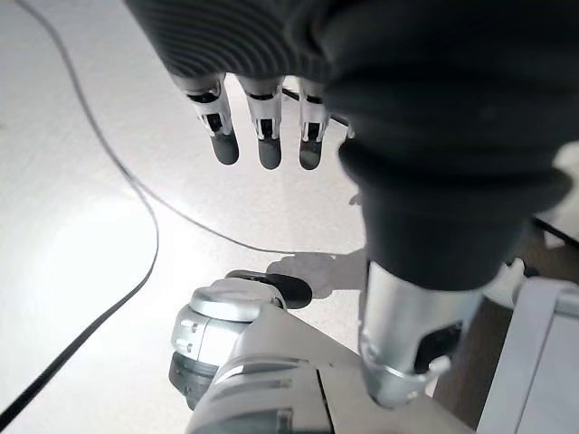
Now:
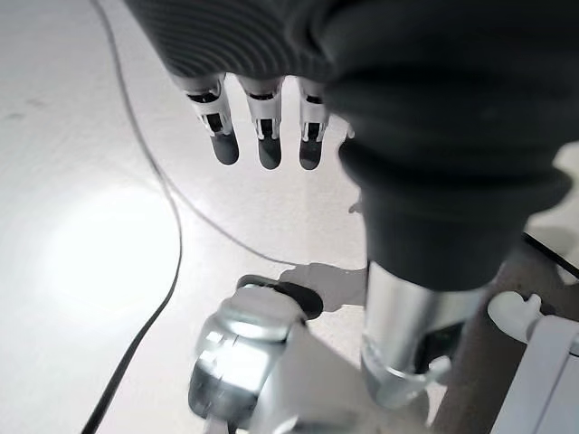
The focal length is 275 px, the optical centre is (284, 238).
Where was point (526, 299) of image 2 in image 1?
[509, 265]
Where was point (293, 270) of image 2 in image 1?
[281, 262]
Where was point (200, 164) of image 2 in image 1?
[171, 167]
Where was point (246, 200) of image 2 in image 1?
[222, 199]
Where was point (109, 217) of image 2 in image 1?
[86, 231]
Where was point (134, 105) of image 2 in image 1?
[98, 116]
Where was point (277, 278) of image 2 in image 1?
[263, 270]
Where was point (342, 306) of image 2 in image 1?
[332, 292]
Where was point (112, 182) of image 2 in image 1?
[85, 195]
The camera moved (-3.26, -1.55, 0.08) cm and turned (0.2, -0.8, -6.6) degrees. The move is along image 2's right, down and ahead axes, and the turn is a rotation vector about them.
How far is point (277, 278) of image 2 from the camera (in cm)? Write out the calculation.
In image 1: (263, 270)
Lens distortion: small
With the camera's turn undone = (263, 270) rotated by (-0.2, 0.8, 6.6) degrees = (263, 269)
Disparity in x = 263 − 277 = -14 px
Pixels from centre = 263 − 284 = -21 px
Depth = (focal length × move right − pixels from centre × move ahead) ÷ disparity = (275 × (-3.26) − (-21) × 0.08) ÷ (-14) = (-896.5 − (-1.68)) ÷ (-14) = -894.82 ÷ (-14) = 63.9 cm
